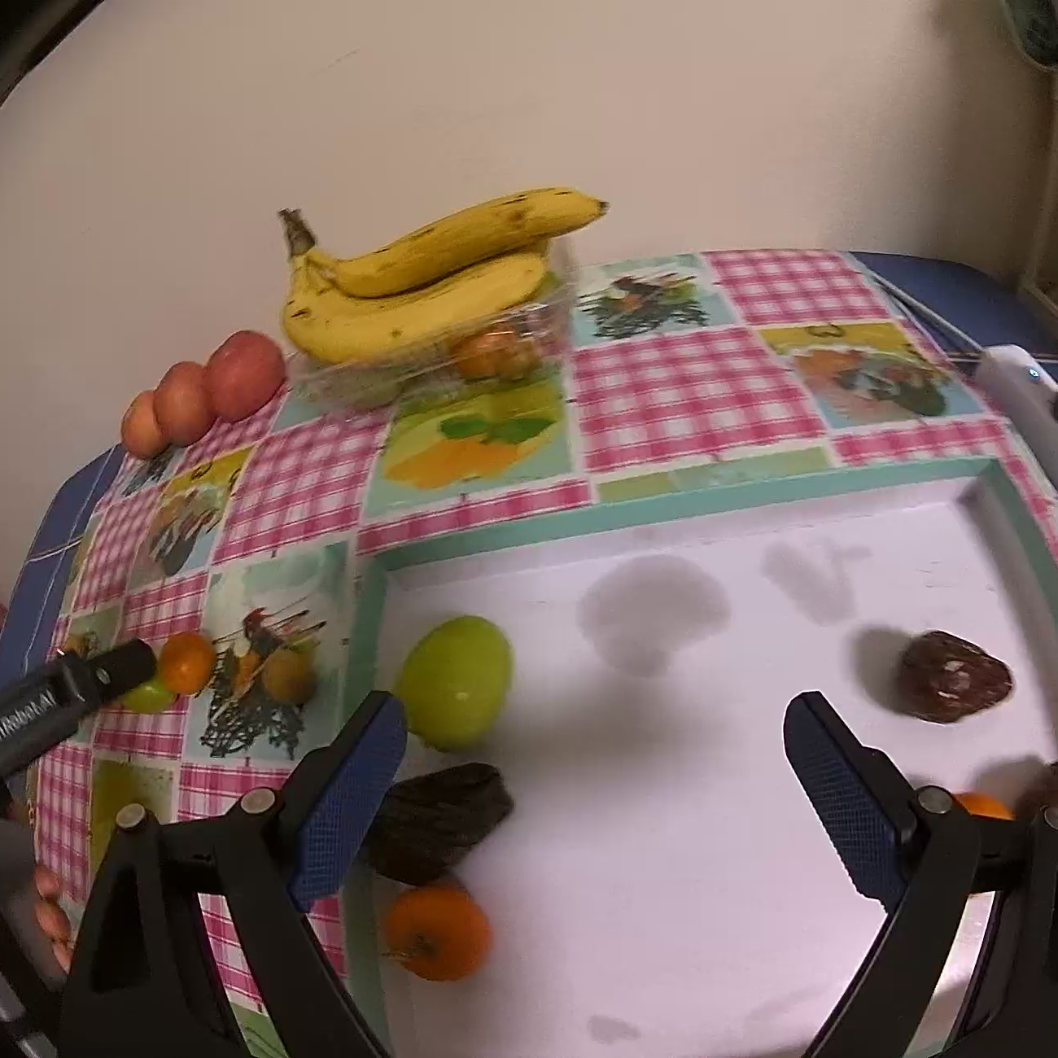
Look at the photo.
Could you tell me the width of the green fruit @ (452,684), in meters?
Somewhere near 0.036 meters.

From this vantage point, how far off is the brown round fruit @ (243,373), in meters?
Close to 0.314 meters.

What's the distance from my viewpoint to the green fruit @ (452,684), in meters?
Estimated at 0.154 meters.

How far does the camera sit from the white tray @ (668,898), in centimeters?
The white tray @ (668,898) sits about 13.9 centimeters away.

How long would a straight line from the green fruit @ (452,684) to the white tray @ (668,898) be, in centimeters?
About 10.3 centimeters.

